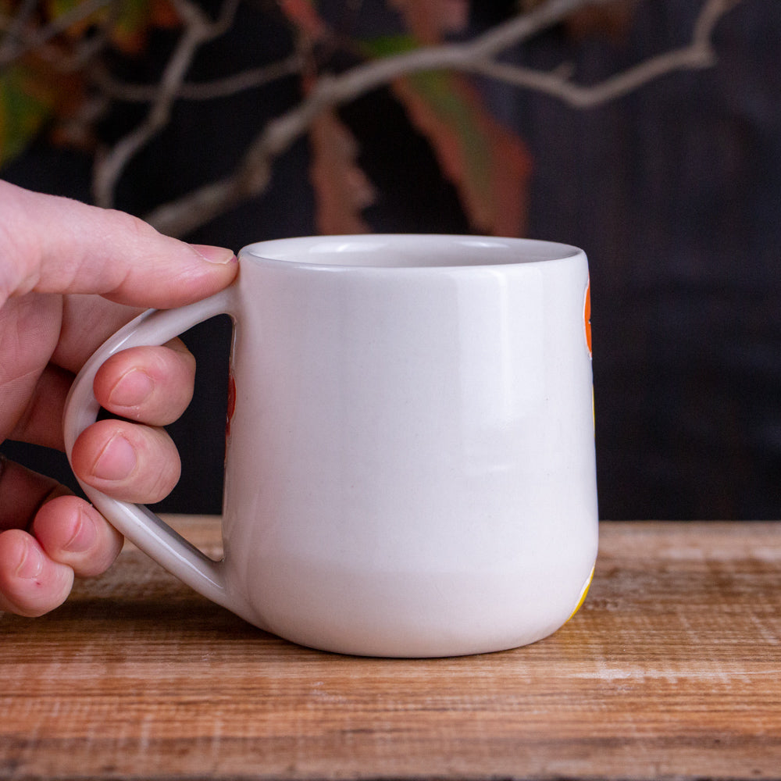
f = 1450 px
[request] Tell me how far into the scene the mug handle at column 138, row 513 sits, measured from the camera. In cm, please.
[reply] Roughly 32.4 centimeters from the viewpoint.
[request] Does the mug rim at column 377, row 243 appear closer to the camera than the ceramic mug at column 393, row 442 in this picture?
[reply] no
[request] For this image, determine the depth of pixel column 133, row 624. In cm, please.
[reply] Around 33.0 centimeters.
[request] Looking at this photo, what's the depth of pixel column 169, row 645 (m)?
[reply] That's 0.319 meters.
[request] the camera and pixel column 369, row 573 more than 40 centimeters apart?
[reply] no
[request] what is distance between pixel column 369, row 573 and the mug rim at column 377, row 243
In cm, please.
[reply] That's roughly 9.0 centimeters.
